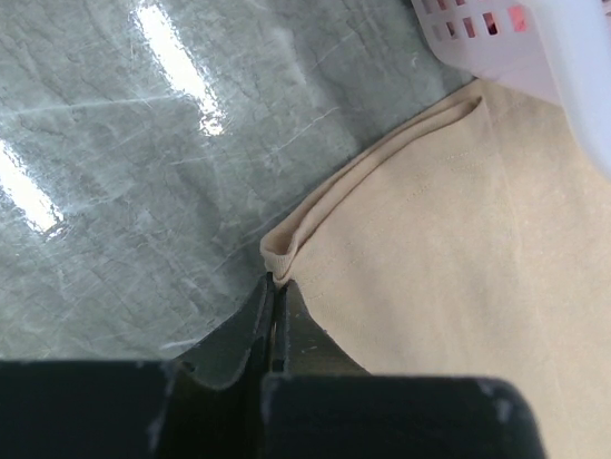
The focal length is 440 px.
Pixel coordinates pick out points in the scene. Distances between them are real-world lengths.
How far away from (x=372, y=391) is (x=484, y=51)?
0.135 meters

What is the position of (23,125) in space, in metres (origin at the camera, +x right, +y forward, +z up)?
(-0.097, 0.148, 0.036)

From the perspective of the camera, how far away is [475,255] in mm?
210

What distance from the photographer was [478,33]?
135 mm

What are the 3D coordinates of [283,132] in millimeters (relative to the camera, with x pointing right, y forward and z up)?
(-9, 176, 39)

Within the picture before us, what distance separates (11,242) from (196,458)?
0.146 meters

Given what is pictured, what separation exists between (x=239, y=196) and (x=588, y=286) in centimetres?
19.7

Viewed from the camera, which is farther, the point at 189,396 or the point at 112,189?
the point at 112,189

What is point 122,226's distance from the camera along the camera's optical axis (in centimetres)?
16.6

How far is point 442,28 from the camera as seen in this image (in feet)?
0.515

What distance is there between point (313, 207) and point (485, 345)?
122 millimetres

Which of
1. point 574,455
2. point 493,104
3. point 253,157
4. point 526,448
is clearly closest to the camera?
point 526,448

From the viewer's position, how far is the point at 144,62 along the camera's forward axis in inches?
6.12

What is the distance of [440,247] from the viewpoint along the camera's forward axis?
0.203 meters

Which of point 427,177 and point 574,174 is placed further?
point 574,174

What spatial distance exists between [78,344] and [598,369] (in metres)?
0.281

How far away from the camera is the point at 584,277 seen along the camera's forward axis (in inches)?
9.29

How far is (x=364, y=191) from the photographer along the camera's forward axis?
0.187 meters

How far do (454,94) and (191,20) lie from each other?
0.114 metres

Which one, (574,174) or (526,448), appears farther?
(574,174)

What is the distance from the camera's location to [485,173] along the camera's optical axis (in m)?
0.202

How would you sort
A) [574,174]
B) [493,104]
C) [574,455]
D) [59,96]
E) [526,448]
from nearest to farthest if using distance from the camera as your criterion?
[526,448] → [59,96] → [493,104] → [574,174] → [574,455]

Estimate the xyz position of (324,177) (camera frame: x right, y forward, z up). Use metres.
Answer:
(0.008, 0.186, 0.022)
